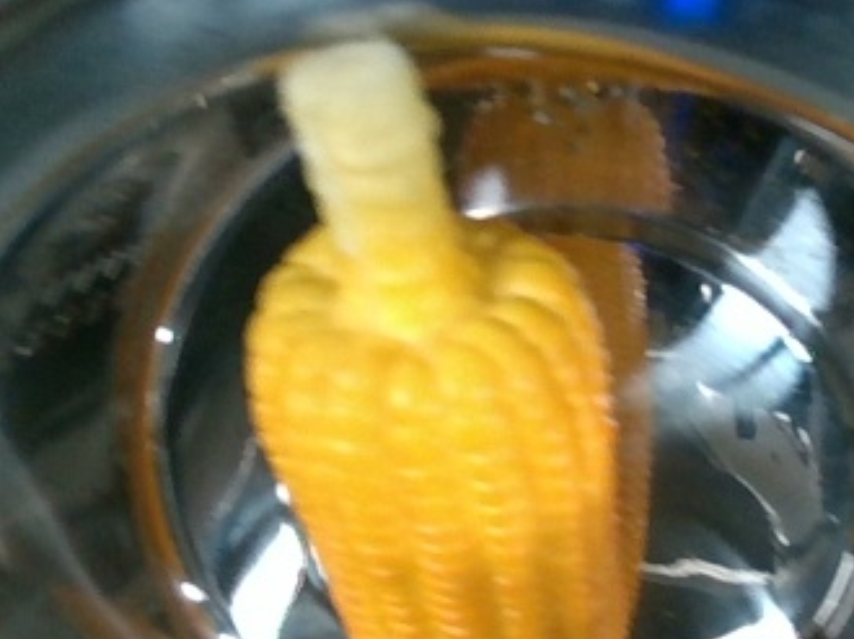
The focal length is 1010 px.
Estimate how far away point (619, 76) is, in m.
0.183
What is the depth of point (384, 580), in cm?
17.4
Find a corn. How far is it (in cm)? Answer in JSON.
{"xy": [428, 360], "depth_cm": 15.5}
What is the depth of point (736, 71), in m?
0.120
